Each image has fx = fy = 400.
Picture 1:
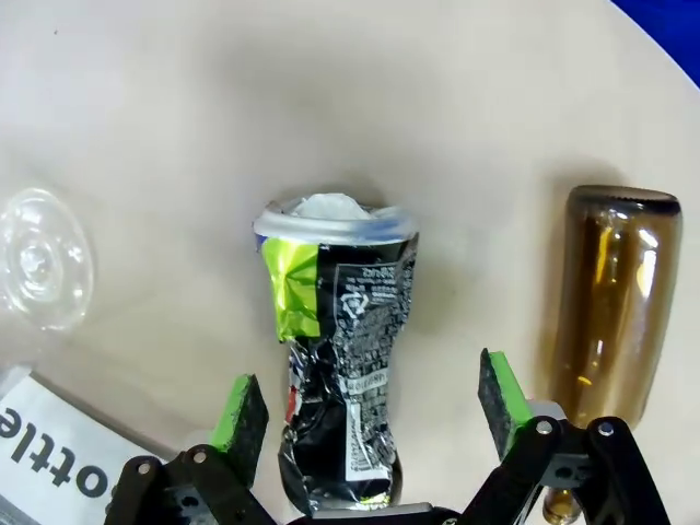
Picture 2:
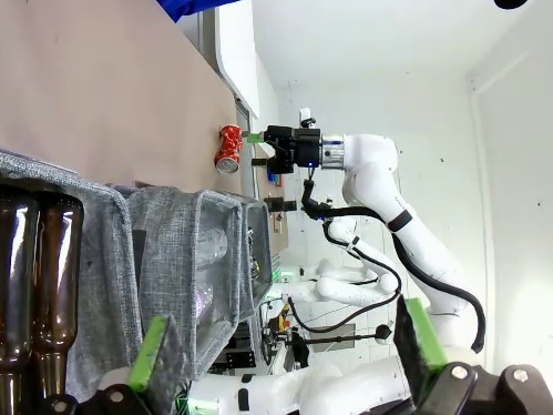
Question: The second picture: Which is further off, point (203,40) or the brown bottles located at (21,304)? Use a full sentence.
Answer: Between point (203,40) and the brown bottles located at (21,304), the greater distance from the camera belongs to point (203,40).

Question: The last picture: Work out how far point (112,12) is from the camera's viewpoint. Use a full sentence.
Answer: Point (112,12) is at a depth of 17.9 in.

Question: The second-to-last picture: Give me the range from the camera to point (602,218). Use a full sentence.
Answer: The estimated depth of point (602,218) from the camera is 5.2 in.

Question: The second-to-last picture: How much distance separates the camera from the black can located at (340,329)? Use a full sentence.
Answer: Seen from the camera, the black can located at (340,329) lies at a depth of 4.9 in.

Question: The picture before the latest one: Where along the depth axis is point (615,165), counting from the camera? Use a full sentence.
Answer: Judging by eye, point (615,165) is 6.4 in from the camera.

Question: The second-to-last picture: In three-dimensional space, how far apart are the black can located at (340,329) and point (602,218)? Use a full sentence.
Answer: The segment joining the black can located at (340,329) and point (602,218) has a length of 4.2 in.

